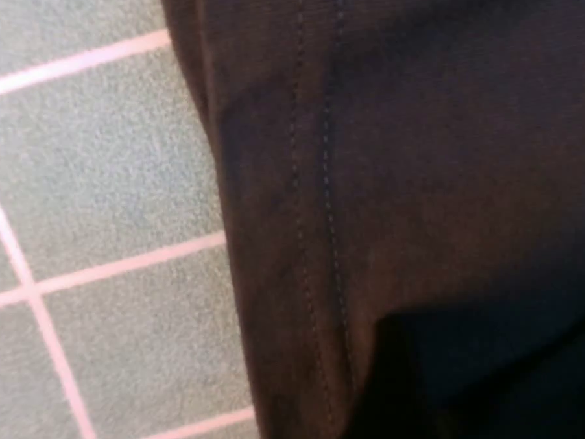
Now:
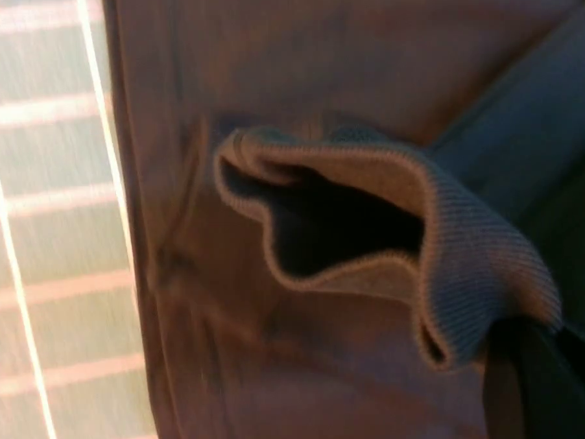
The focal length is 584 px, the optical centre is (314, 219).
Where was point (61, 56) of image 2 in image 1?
out of view
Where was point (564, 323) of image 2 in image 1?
on the gripper
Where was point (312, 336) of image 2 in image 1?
out of view
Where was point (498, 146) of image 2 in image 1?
out of view
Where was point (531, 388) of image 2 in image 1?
on the gripper
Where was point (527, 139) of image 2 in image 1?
out of view
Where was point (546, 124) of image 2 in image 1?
out of view
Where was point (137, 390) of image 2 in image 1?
out of view
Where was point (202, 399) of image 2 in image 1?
out of view
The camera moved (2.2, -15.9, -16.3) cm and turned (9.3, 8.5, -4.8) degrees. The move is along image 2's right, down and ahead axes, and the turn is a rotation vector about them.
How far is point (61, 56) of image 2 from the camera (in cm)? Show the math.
Same point in image 1: out of view, so can't triangulate
Depth by eye ≈ 23.9 cm
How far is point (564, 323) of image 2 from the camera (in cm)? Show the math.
Same point in image 1: it moves with the camera, so can't triangulate
Depth by eye ≈ 11.1 cm
